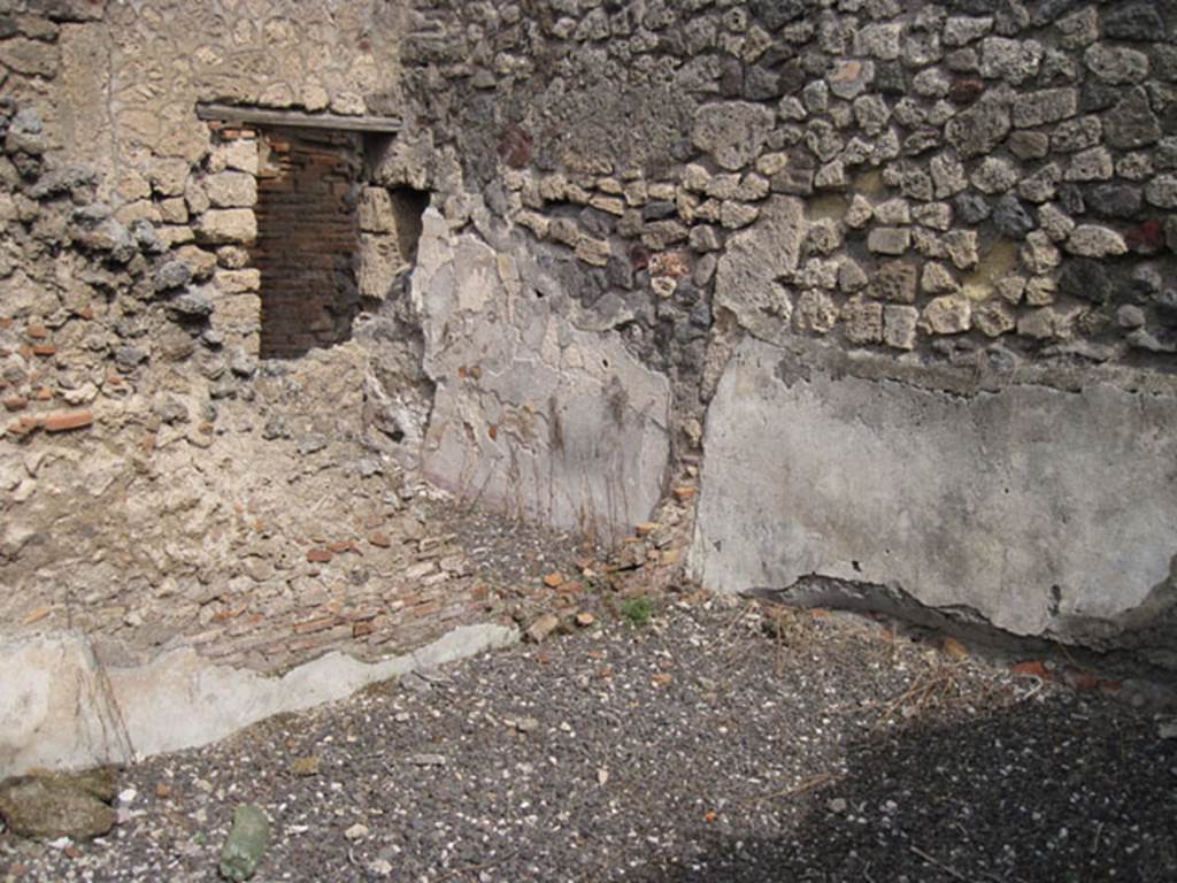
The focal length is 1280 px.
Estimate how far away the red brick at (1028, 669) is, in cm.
405.1
